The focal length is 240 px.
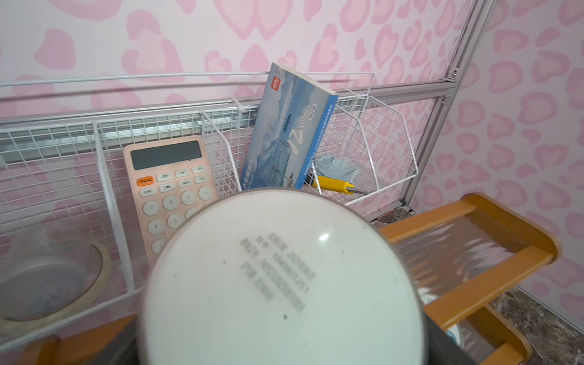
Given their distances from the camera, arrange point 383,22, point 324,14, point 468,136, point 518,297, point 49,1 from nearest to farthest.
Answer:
point 49,1 < point 324,14 < point 383,22 < point 518,297 < point 468,136

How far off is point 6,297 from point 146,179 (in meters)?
0.131

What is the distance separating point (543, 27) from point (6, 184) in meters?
0.937

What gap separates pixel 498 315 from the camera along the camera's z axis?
0.363 meters

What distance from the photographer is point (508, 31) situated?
0.571m

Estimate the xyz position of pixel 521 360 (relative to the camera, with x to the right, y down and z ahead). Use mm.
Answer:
(289, 210, 336)

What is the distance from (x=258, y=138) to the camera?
0.326 metres

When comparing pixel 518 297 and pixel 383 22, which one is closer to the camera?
pixel 383 22

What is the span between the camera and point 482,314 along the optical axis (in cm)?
37.3

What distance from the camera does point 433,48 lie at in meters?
0.589

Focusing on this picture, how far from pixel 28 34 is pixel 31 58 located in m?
0.020

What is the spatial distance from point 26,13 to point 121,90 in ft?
0.297

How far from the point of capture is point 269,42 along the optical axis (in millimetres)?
346

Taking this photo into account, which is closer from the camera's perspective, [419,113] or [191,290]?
[191,290]

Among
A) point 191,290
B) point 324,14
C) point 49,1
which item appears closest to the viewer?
point 191,290

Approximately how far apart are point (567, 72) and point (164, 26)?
76.6cm

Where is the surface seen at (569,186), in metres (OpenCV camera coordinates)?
(0.623, 0.005, 0.581)

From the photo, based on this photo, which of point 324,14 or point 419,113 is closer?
point 324,14

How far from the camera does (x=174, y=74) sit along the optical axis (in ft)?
0.800

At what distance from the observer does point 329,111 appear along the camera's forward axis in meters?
0.255

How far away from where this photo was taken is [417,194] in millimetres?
874

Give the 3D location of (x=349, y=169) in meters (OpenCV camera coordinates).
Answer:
(0.105, -0.024, 0.463)
